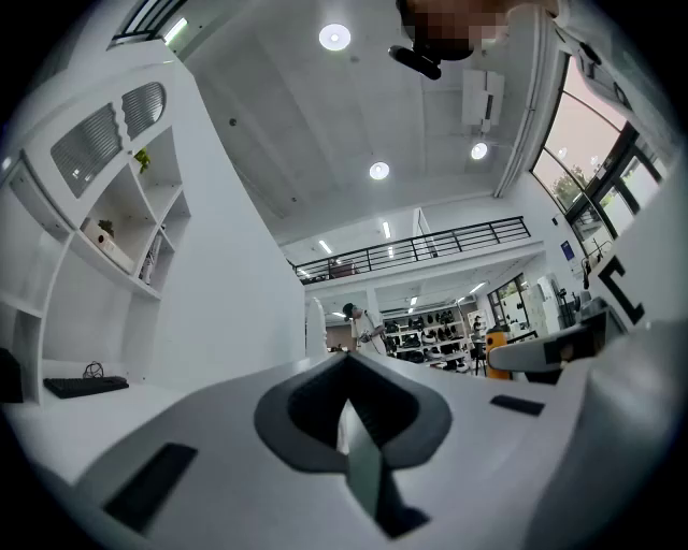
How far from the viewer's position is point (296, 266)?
5603mm

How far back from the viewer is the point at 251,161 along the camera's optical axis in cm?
376.4

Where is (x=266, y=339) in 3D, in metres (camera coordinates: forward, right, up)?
(1.640, -0.890, -0.738)

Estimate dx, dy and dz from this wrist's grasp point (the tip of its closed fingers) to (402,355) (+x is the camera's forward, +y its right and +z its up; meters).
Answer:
(3.706, 1.473, -2.040)

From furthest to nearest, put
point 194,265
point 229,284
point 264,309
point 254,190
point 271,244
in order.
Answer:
point 254,190
point 271,244
point 264,309
point 229,284
point 194,265

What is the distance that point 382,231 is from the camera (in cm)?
633.9

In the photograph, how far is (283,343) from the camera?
1.930 meters

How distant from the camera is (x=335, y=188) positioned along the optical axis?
5075 mm

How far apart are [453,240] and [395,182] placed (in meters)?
2.713

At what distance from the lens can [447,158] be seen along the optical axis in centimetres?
407.8

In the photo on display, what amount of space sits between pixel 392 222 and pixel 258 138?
5.236 metres

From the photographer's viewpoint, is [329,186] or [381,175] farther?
[329,186]

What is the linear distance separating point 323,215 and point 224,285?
4.876 m

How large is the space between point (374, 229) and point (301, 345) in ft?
17.011

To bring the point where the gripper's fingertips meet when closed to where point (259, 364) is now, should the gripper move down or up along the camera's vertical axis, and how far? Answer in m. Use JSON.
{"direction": "down", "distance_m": 0.885}

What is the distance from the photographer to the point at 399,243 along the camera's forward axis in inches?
185.16

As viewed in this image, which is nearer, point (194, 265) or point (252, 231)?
point (194, 265)

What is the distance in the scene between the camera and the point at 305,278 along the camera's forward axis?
5587 mm

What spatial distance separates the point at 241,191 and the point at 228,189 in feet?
0.746

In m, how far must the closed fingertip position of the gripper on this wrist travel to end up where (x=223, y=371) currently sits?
1.560

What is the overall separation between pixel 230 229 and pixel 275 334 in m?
1.312

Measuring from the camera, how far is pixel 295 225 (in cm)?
585.6

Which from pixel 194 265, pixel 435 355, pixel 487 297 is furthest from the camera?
pixel 487 297

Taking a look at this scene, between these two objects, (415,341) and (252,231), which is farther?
(415,341)

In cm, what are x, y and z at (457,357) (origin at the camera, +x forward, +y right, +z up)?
(324.3, 273.7, -202.8)

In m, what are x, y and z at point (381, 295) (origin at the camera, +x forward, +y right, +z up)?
(4.986, 1.121, -0.677)

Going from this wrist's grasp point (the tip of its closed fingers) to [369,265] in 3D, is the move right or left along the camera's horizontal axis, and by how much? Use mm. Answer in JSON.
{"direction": "right", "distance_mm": 708}
